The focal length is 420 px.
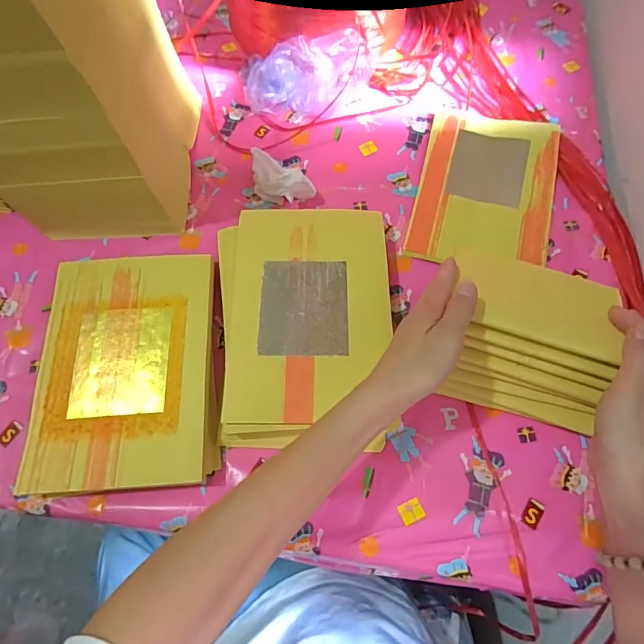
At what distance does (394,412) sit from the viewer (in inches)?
11.73

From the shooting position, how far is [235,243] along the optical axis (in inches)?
18.21

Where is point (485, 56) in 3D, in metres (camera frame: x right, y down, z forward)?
(0.236, -0.382, 0.609)

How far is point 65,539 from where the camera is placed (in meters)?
1.065

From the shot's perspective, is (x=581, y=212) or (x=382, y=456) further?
(x=581, y=212)

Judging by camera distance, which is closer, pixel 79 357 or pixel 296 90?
pixel 79 357

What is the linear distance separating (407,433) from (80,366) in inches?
12.70

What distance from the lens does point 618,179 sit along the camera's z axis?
1.758ft

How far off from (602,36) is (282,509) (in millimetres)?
775

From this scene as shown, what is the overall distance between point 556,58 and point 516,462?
579 millimetres

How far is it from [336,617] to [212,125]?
613 millimetres

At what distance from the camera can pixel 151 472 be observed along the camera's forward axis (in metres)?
0.372

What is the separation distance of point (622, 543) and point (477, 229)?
1.092 ft

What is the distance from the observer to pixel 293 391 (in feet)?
1.289

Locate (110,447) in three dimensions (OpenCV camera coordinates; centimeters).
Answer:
(-19.0, 11.2, 38.0)

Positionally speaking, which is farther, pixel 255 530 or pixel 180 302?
pixel 180 302

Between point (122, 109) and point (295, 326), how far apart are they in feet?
0.845

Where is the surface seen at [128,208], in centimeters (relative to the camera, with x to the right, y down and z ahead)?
(-21.3, -12.5, 46.7)

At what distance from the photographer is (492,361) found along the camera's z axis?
14.82 inches

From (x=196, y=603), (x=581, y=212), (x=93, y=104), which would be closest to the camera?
(x=196, y=603)

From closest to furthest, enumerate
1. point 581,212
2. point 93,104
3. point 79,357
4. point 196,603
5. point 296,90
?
point 196,603
point 93,104
point 79,357
point 581,212
point 296,90

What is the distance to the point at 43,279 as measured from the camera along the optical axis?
1.584ft

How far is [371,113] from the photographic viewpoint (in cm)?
58.3
